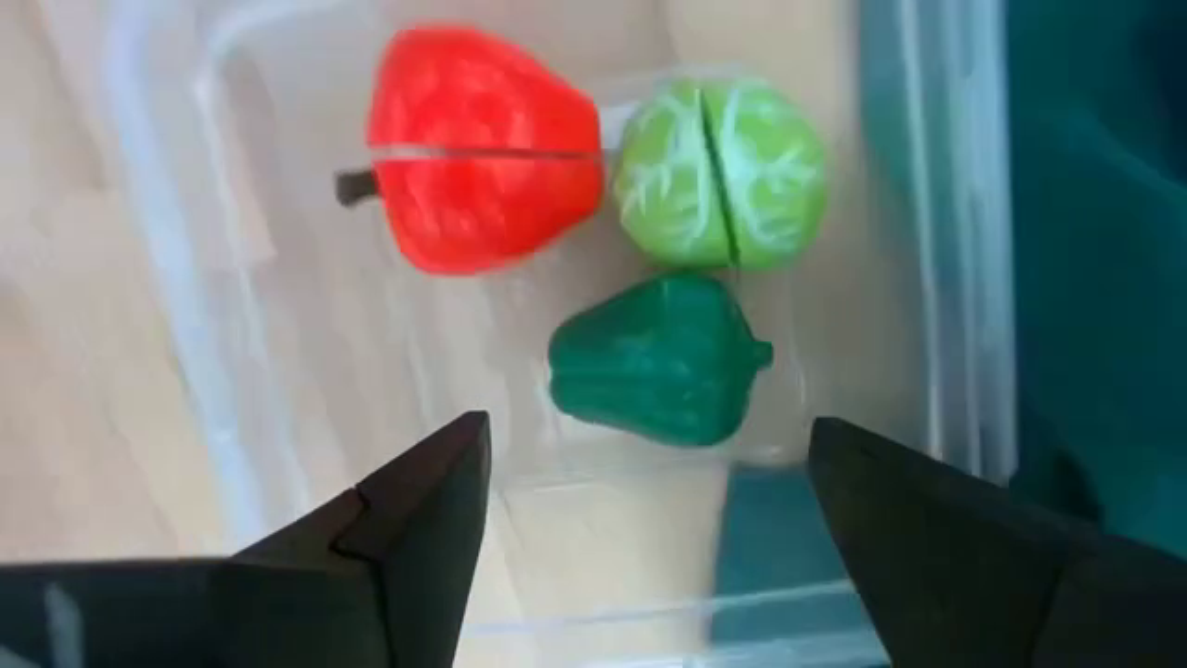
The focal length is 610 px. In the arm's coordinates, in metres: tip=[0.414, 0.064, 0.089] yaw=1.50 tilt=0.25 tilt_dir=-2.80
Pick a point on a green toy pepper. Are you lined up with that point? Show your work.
Green toy pepper: at (657, 359)
Spot straight below the gripper: (648, 394)
Gap right in the picture ≈ 0.002 m
Gap up in the picture ≈ 0.009 m
Picture right, in the arm's axes = (cos(yaw), sin(yaw)) = (cos(1.50), sin(1.50)) = (0.071, 0.997)
Picture up, in the arm's axes = (-sin(yaw), cos(yaw)) = (-0.997, 0.071)
Move = gap right * picture right + gap up * picture up = 0.002 * (0.071, 0.997) + 0.009 * (-0.997, 0.071) = (-0.009, 0.003) m
New position = tip + move = (0.414, 0.064) + (-0.009, 0.003) = (0.405, 0.067) m
Length of the move = sqrt((-0.009)^2 + 0.003^2) = 0.009 m
Lined up (within 0.02 m)? 0.009 < 0.02, so yes
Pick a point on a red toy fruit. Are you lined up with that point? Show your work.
Red toy fruit: at (496, 184)
Spot straight below the gripper: (648, 394)
Gap right in the picture ≈ -0.035 m
Gap up in the picture ≈ 0.050 m
Picture right, in the arm's axes = (cos(yaw), sin(yaw)) = (cos(1.50), sin(1.50)) = (0.071, 0.997)
Picture up, in the arm's axes = (-sin(yaw), cos(yaw)) = (-0.997, 0.071)
Move = gap right * picture right + gap up * picture up = -0.035 * (0.071, 0.997) + 0.050 * (-0.997, 0.071) = (-0.052, -0.031) m
New position = tip + move = (0.414, 0.064) + (-0.052, -0.031) = (0.362, 0.033) m
Length of the move = sqrt((-0.052)^2 + (-0.031)^2) = 0.061 m
Lined up (within 0.02 m)? 0.061 >= 0.02, so no
